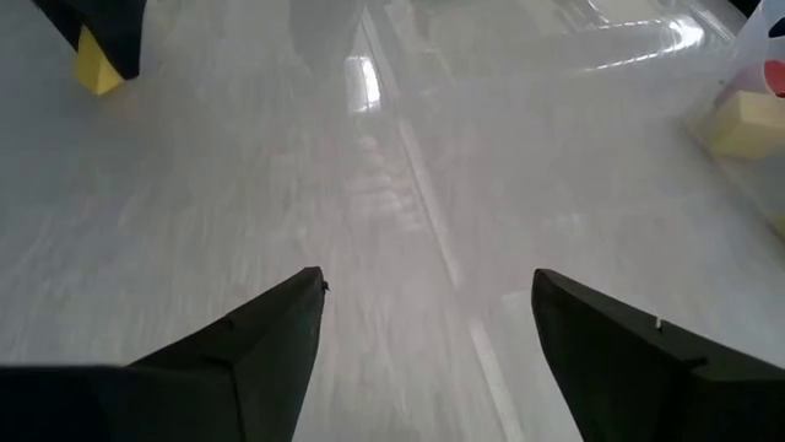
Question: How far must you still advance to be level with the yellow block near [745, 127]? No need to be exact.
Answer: 0.16 metres

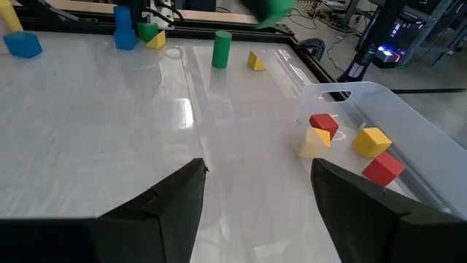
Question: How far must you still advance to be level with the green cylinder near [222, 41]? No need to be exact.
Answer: 0.37 metres

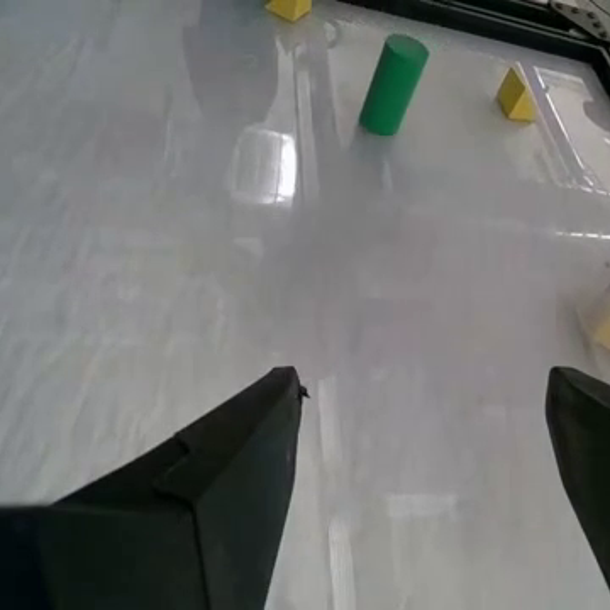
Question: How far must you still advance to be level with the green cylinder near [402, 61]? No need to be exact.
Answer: 0.30 metres

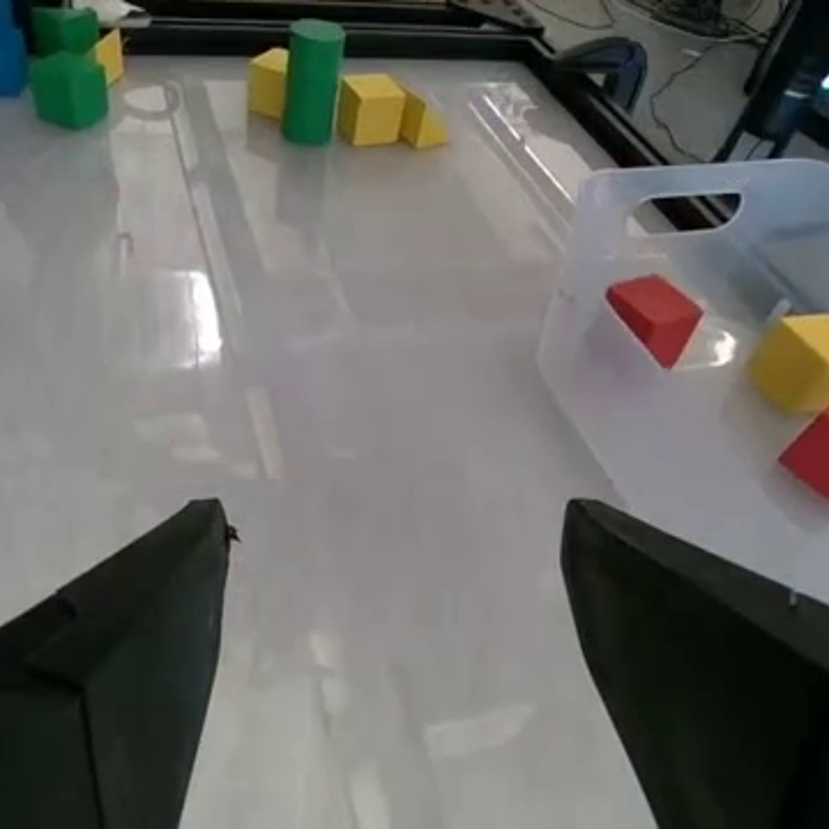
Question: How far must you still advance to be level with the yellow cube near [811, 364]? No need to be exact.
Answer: 0.20 metres

